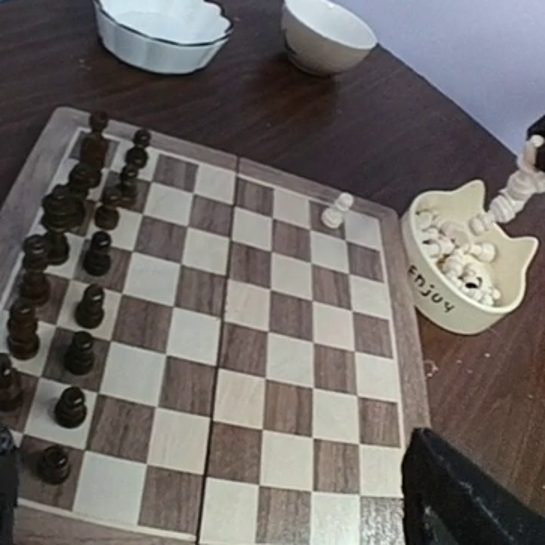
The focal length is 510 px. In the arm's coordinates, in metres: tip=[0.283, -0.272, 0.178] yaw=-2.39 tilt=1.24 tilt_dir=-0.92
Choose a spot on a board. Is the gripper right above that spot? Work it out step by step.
Board: at (255, 391)
Where the gripper would land: (115, 543)
Gap right in the image ≈ 0.065 m
Gap up in the image ≈ 0.084 m
Image right, in the arm's axes = (cos(yaw), sin(yaw)) = (cos(-2.39), sin(-2.39)) = (-0.731, -0.683)
Image up, in the arm's axes = (-sin(yaw), cos(yaw)) = (0.683, -0.731)
Move = gap right × image right + gap up × image up = 0.065 × (-0.731, -0.683) + 0.084 × (0.683, -0.731) = (0.010, -0.106) m
New position = tip + move = (0.283, -0.272) + (0.010, -0.106) = (0.293, -0.378) m
Length of the move = √(0.010² + (-0.106)²) = 0.106 m
Lined up (within 0.02 m)? 0.106 ≥ 0.02, so no
